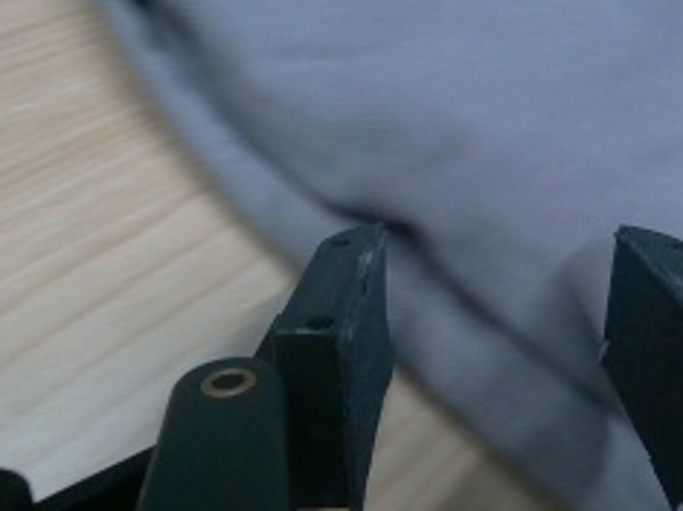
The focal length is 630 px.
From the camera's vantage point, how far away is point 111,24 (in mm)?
145

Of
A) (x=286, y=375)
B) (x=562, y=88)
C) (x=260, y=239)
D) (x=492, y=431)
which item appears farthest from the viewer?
(x=562, y=88)

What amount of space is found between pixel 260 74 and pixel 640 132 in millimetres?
81

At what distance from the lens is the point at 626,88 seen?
5.55 inches

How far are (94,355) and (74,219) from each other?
0.094 ft

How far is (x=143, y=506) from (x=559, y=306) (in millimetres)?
68

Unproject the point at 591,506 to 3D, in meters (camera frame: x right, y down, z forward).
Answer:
(0.036, 0.036, 0.086)

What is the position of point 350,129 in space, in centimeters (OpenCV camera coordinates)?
(0.2, -2.3, 11.8)

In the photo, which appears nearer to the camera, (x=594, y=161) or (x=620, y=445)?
(x=620, y=445)

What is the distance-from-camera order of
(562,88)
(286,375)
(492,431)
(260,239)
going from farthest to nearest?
(562,88) → (260,239) → (492,431) → (286,375)

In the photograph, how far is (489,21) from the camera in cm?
15.1

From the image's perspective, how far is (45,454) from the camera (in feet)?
0.346

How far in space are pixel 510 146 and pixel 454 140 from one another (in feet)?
0.038

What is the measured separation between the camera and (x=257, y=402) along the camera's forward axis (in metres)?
0.068

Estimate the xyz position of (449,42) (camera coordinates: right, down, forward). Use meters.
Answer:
(0.025, -0.049, 0.144)

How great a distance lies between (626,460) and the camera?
87 mm

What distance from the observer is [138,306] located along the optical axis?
11.8cm

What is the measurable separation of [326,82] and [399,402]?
0.210 feet

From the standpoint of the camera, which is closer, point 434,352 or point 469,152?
point 434,352

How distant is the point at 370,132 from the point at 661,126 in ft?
0.224

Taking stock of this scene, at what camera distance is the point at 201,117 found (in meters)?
0.126

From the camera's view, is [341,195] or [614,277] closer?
[614,277]

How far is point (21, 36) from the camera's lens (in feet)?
0.498
